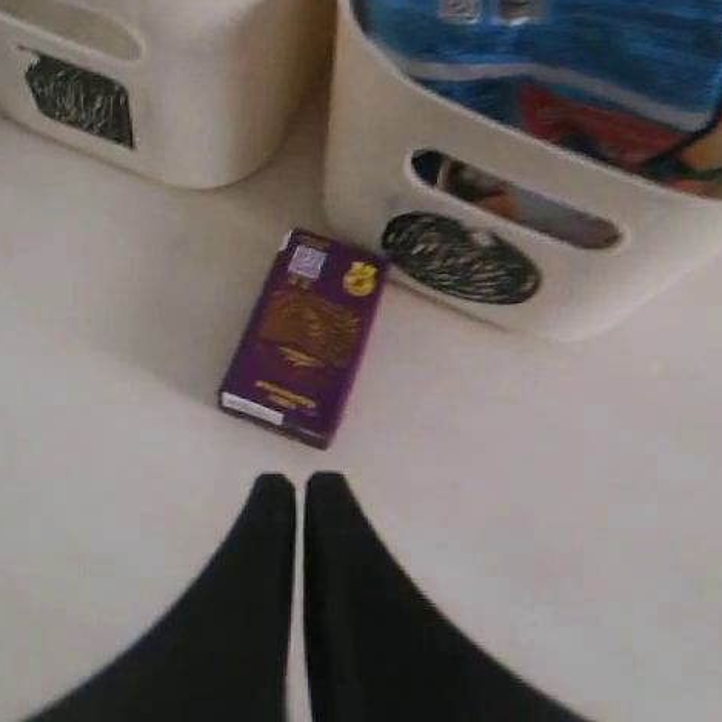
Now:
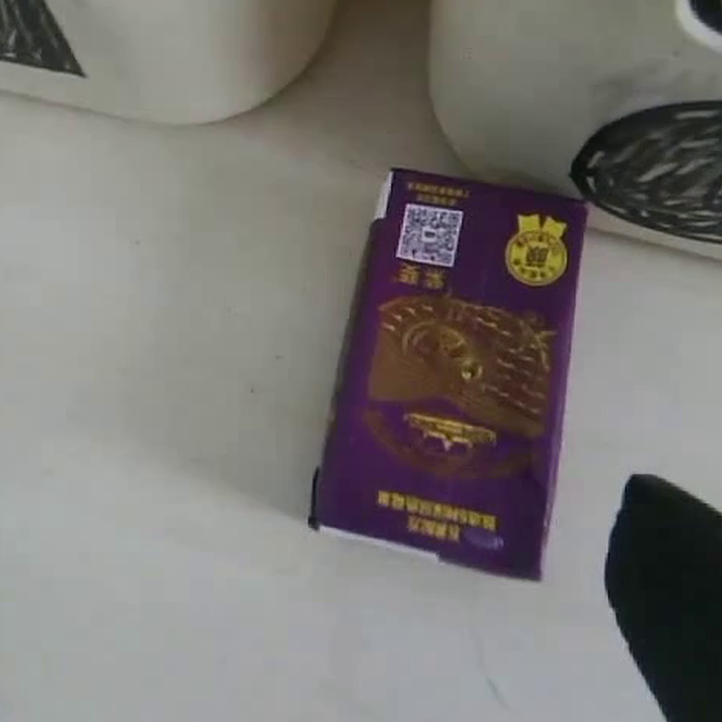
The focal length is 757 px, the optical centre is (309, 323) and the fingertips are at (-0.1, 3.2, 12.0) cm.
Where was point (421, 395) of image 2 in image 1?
[287, 339]
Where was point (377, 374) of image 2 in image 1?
[267, 326]
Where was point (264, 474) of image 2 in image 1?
[195, 384]
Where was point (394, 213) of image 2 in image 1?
[290, 248]
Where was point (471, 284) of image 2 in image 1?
[324, 290]
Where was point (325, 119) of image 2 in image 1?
[268, 197]
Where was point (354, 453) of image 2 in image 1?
[248, 360]
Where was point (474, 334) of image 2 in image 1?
[321, 314]
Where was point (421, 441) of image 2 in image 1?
[283, 360]
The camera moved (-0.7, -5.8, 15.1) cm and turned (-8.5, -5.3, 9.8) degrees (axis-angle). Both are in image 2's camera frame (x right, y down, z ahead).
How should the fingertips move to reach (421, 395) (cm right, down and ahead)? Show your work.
Same point in image 1: (287, 339)
Lens distortion: small
Corrected for the turn = (287, 339) rotated by (8.5, 5.3, -9.8) degrees = (350, 224)
Disparity in y = 224 - 395 = -171 px
Pixels from centre = 224 - 323 = -99 px
Depth = (focal length * move down - pixels from centre * move ahead) / disparity = (757 * (-5.8) - (-99) * 15.1) / (-171) = (-4390.6 - (-1494.9)) / (-171) = -2895.7 / (-171) = 16.9 cm
Right of the camera = (x - centre x) * depth / focal length = (421 - 309) * 16.9 / 757 = 2.5 cm
Down from the camera = (y - centre y) * depth / focal length = (395 - 323) * 16.9 / 757 = 1.6 cm
Offset = (right, down, depth) - fingertips = (2.5, 1.6, 16.9) - (-0.1, 3.2, 12.0) = (2.6, -1.6, 4.9) cm
Would the fingertips close on that exact spot? no
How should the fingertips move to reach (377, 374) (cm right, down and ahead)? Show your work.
Same point in image 1: (267, 326)
Lens distortion: small
Corrected for the turn = (267, 326) rotated by (8.5, 5.3, -9.8) degrees = (328, 215)
Disparity in y = 215 - 374 = -159 px
Pixels from centre = 215 - 323 = -108 px
Depth = (focal length * move down - pixels from centre * move ahead) / disparity = (757 * (-5.8) - (-108) * 15.1) / (-159) = (-4390.6 - (-1630.8)) / (-159) = -2759.8 / (-159) = 17.4 cm
Right of the camera = (x - centre x) * depth / focal length = (377 - 309) * 17.4 / 757 = 1.6 cm
Down from the camera = (y - centre y) * depth / focal length = (374 - 323) * 17.4 / 757 = 1.2 cm
Offset = (right, down, depth) - fingertips = (1.6, 1.2, 17.4) - (-0.1, 3.2, 12.0) = (1.7, -2.0, 5.4) cm
Would the fingertips close on that exact spot? no
